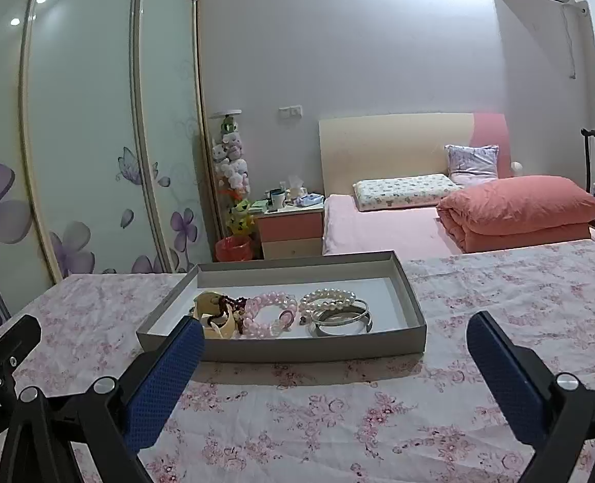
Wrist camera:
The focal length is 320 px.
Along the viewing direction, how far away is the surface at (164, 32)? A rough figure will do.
158 cm.
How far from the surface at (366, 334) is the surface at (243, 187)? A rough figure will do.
204 cm.
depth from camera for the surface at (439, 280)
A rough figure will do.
42 cm.
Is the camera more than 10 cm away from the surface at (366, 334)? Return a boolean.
True
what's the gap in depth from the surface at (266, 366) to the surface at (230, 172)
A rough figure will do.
185 cm.
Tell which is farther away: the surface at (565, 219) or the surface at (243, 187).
The surface at (243, 187).
